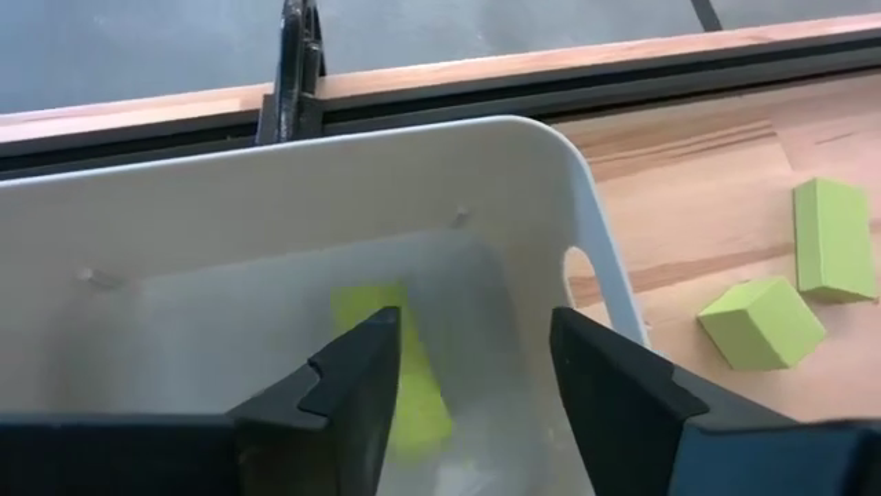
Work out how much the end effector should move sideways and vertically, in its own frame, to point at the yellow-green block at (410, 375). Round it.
left: 0.02 metres, then down: 0.05 metres

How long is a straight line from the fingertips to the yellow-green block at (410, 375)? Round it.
0.08 metres

